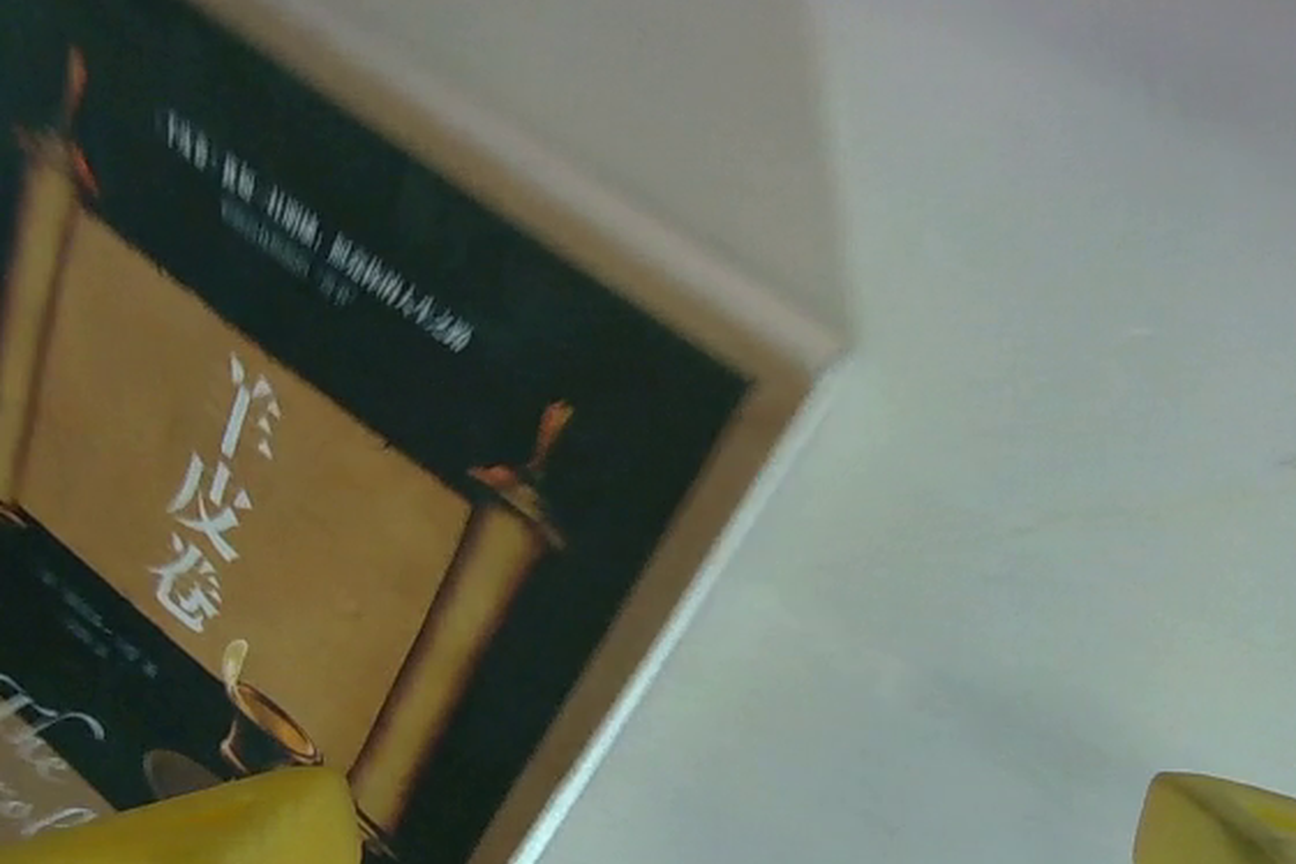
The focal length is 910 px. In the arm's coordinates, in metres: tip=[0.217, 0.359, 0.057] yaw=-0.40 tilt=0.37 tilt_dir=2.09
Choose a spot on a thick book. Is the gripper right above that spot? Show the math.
Thick book: at (393, 437)
Spot straight below the gripper: (830, 654)
Error right in the image ≈ -0.061 m
Error up in the image ≈ 0.031 m
Image right, in the arm's axes = (cos(yaw), sin(yaw)) = (cos(-0.40), sin(-0.40)) = (0.921, -0.389)
Image up, in the arm's axes = (-sin(yaw), cos(yaw)) = (0.389, 0.921)
Move = error right · image right + error up · image up = -0.061 · (0.921, -0.389) + 0.031 · (0.389, 0.921) = (-0.044, 0.052) m
Target = tip + move = (0.217, 0.359) + (-0.044, 0.052) = (0.173, 0.411) m
Length of the move = √((-0.044)² + 0.052²) = 0.068 m
Lined up (within 0.02 m)? 0.068 ≥ 0.02, so no
